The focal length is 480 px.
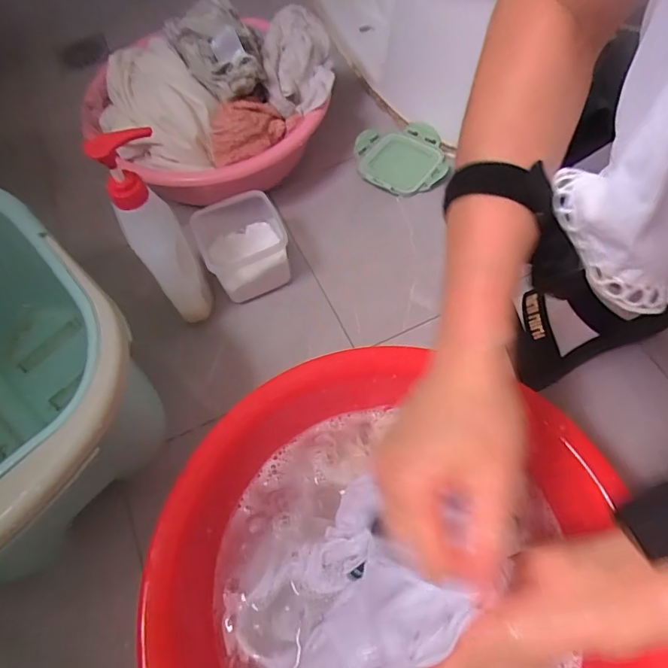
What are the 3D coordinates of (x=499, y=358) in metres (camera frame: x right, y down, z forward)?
(0.089, 0.013, 0.259)

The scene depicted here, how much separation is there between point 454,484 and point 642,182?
0.171 m

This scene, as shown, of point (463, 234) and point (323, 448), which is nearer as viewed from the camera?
point (463, 234)

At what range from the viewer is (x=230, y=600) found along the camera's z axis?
1.361ft

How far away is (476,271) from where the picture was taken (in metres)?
0.281

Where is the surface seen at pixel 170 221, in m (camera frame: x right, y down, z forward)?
(-0.169, -0.116, 0.498)

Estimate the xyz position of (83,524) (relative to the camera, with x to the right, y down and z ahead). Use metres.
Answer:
(-0.245, 0.187, 0.470)

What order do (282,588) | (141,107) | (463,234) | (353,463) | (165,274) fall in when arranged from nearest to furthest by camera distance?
(463,234), (282,588), (353,463), (165,274), (141,107)

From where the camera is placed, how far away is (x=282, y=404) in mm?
444

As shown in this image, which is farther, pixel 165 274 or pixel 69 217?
pixel 69 217

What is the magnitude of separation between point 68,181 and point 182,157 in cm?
31.4

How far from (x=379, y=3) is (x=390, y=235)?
0.438 meters

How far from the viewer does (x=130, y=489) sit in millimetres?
494

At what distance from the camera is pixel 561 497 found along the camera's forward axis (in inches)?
16.05

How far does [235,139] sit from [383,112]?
31.9 centimetres

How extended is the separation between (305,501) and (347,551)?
65mm

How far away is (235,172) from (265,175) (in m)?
0.049

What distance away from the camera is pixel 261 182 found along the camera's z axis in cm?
64.2

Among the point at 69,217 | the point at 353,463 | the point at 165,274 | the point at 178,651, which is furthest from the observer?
the point at 69,217

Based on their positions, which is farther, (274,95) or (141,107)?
(274,95)

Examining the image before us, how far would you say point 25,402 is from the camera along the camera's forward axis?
0.547 metres

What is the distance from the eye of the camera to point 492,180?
0.294 meters

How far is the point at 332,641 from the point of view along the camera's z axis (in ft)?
1.244
